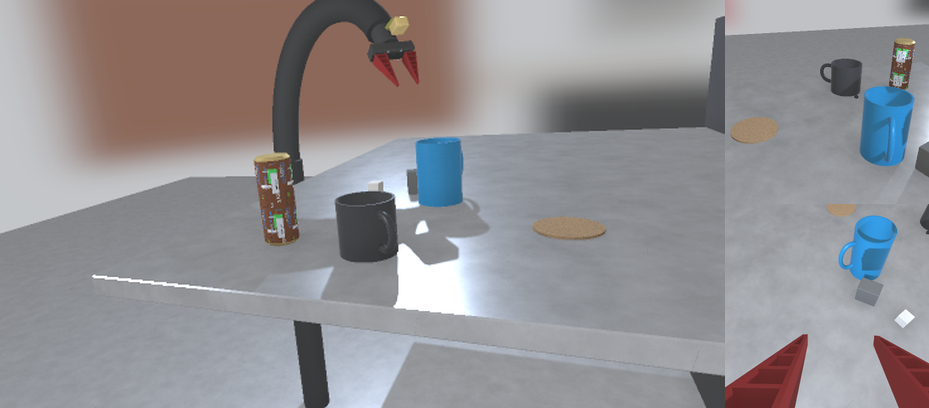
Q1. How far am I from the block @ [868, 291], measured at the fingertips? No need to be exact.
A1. ~237 mm

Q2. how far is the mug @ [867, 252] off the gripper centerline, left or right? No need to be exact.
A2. right by 69 mm

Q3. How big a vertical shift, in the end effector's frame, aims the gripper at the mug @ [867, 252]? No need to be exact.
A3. up by 73 mm

